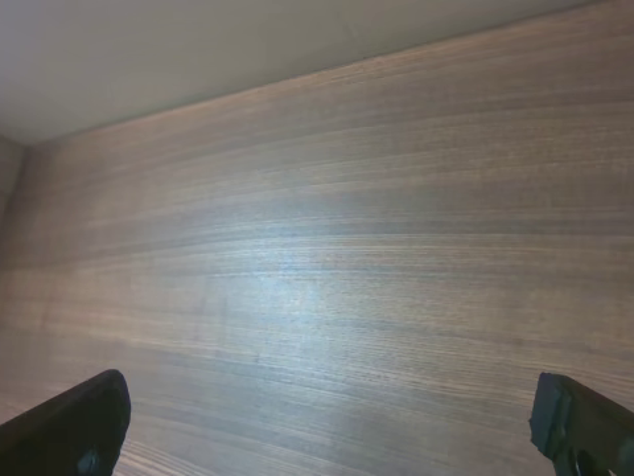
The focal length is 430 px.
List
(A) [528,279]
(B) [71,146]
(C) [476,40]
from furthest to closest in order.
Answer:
(B) [71,146]
(C) [476,40]
(A) [528,279]

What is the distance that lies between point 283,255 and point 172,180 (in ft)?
0.869

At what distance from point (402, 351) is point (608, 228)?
0.213 meters

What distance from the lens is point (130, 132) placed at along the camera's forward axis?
2.555ft

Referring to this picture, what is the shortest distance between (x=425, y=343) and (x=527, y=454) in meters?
0.121

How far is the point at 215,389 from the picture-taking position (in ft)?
1.705

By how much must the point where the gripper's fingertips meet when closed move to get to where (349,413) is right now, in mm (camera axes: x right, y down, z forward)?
(28, 140, 331)

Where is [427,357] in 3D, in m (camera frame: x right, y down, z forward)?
(0.105, 0.113, 0.401)

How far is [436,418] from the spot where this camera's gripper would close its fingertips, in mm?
332

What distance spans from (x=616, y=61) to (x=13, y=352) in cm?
97.2

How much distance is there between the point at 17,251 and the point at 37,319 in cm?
18.7

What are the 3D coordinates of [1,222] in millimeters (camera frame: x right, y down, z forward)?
(-669, -33, 937)

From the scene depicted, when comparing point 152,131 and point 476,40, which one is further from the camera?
point 152,131

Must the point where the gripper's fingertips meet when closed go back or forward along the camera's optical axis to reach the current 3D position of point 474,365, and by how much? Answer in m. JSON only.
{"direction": "forward", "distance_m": 0.283}

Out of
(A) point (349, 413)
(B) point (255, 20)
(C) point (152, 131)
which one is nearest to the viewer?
(A) point (349, 413)

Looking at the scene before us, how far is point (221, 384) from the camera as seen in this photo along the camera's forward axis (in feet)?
1.700

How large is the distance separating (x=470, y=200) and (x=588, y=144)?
114mm

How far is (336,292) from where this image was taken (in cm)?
47.1

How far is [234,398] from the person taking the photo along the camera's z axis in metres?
0.502

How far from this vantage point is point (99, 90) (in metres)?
0.721

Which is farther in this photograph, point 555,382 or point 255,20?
point 255,20

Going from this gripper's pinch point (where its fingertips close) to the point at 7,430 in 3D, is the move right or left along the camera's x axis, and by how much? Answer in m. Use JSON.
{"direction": "left", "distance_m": 0.052}

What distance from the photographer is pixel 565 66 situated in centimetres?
40.6

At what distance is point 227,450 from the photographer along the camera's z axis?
0.488 metres

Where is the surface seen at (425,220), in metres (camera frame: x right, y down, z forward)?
(0.114, -0.019, 0.440)

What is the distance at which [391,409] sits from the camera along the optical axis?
405mm

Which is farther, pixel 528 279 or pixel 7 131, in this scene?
pixel 7 131
